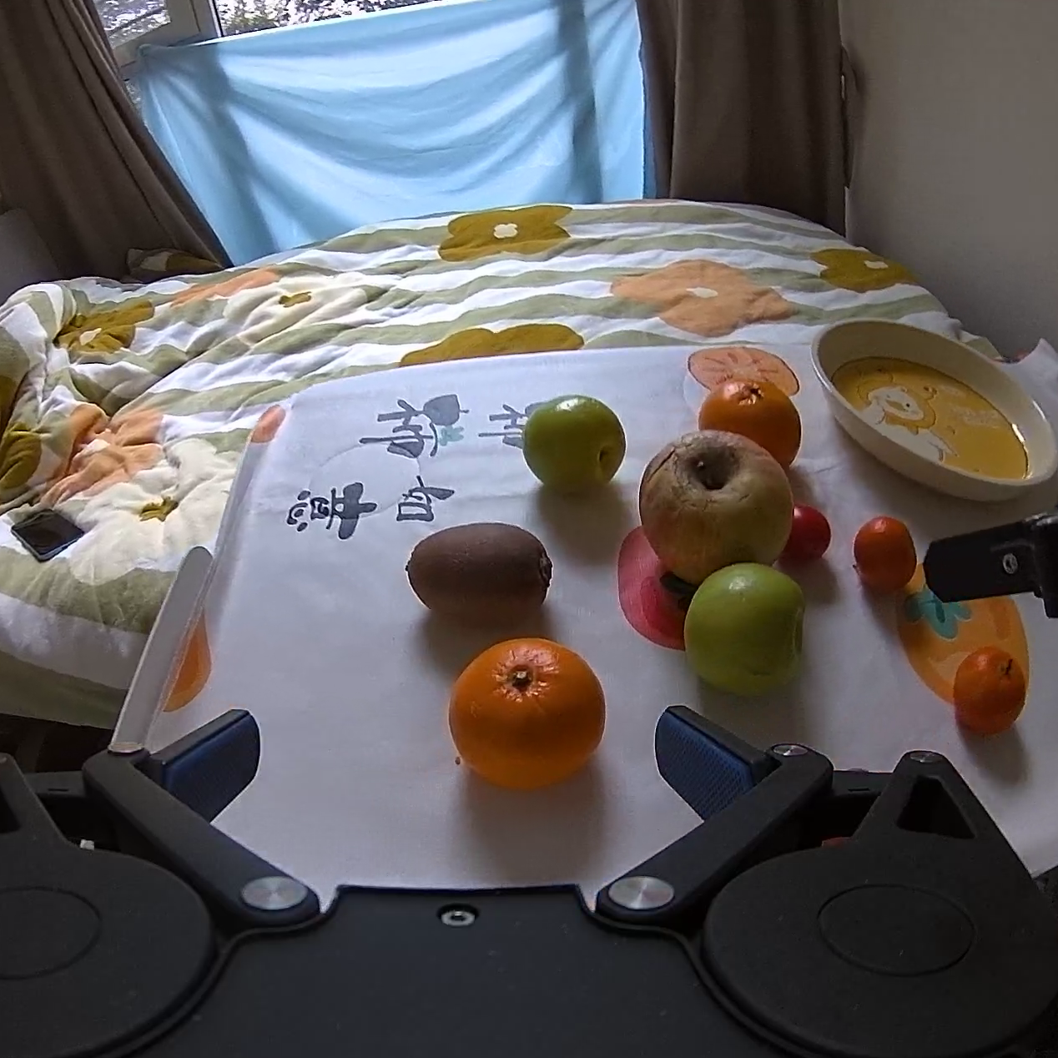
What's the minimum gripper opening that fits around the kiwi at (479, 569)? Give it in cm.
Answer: 6.5 cm.
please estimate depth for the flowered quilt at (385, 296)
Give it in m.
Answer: 1.032 m.
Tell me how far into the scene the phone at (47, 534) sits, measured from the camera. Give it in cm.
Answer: 73.1 cm.
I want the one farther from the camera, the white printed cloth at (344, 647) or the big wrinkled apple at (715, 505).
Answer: The white printed cloth.
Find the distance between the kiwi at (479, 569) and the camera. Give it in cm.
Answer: 27.4 cm.
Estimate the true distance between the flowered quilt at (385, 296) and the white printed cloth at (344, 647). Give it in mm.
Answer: 912 mm.
